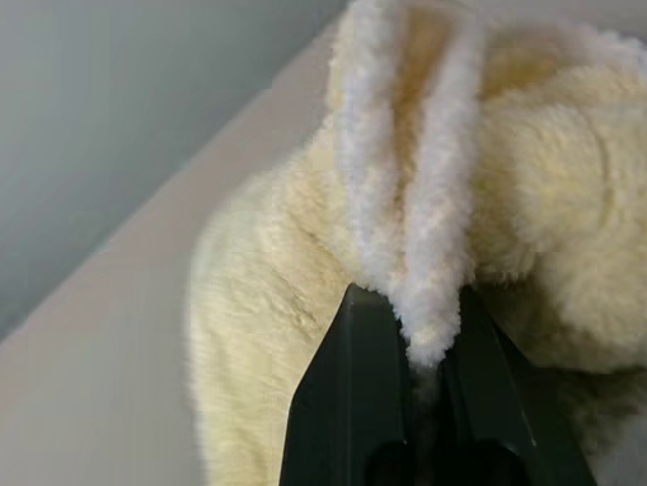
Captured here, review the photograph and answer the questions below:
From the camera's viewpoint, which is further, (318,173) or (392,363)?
(318,173)

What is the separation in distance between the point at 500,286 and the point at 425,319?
0.02m

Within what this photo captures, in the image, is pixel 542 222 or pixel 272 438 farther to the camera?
pixel 272 438

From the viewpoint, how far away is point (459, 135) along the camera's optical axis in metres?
0.07

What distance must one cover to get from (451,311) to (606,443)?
3.9 cm

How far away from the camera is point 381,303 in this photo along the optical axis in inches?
2.75

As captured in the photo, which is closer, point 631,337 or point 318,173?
point 631,337

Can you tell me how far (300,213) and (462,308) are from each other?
0.05 m

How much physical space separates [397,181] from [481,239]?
0.052 feet

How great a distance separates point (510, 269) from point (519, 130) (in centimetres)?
2.1

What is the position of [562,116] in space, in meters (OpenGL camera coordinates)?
(0.036, 0.019, -0.072)

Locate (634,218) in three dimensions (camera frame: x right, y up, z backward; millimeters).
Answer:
(43, 3, -66)

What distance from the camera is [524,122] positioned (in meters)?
0.07

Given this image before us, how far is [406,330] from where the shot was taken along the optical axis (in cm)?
6.7

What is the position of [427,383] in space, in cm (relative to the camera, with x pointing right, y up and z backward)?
(1.4, -1.9, -6.7)

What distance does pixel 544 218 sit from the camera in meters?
0.07

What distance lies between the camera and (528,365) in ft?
0.21

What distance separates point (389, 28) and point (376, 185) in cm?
2.2

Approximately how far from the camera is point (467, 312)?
68mm

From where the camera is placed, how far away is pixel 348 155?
0.07 meters

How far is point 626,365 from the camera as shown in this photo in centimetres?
7.1
